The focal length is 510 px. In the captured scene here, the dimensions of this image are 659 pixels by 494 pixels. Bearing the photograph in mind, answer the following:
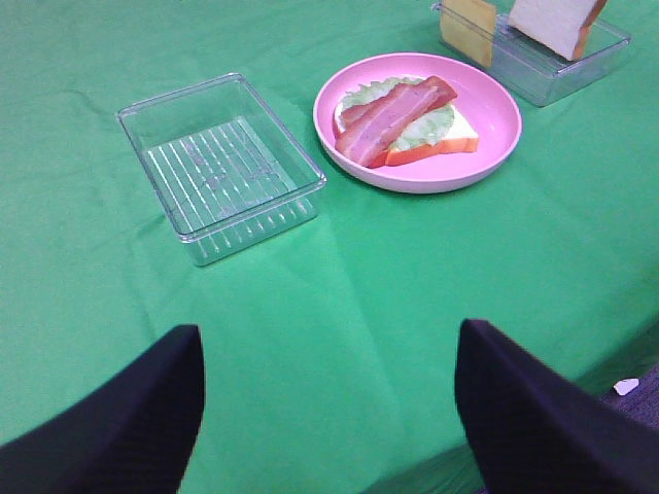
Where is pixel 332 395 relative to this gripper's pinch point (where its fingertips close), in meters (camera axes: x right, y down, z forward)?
(0.003, 0.090, 0.243)

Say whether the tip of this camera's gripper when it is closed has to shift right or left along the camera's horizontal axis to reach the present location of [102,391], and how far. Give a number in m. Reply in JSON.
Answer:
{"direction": "left", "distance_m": 0.038}

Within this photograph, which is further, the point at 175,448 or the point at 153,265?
the point at 153,265

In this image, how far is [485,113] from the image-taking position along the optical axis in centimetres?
55.1

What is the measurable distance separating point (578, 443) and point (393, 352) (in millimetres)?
322

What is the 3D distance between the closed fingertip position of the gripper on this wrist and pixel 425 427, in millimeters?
262

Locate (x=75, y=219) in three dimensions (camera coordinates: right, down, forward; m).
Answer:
(-0.233, -0.004, 0.473)

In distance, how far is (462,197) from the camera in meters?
0.487

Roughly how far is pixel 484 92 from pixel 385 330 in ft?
1.010

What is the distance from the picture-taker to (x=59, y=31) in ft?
2.264

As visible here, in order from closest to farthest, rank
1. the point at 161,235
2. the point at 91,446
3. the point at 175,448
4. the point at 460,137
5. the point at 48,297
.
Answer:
the point at 91,446
the point at 175,448
the point at 48,297
the point at 161,235
the point at 460,137

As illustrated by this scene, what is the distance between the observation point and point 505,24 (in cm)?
68.9

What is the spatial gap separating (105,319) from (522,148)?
16.82 inches

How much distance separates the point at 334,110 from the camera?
547mm

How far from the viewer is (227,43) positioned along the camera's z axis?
26.27 inches

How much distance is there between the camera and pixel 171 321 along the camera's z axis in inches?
15.86

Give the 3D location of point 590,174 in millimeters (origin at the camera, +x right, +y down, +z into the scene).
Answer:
(260, -49, 506)

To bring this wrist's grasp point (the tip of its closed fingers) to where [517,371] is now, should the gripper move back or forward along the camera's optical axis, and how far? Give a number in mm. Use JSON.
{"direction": "back", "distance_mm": 29}

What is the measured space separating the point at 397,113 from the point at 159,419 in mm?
461

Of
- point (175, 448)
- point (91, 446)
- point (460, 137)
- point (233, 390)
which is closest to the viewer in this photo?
point (91, 446)

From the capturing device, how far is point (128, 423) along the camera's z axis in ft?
0.258

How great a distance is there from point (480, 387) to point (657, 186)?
1.602 ft

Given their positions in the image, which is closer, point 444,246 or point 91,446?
point 91,446

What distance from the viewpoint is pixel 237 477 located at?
33.0cm

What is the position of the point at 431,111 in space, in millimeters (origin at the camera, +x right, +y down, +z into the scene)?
(108, -117, 525)

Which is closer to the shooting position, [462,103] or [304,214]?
[304,214]
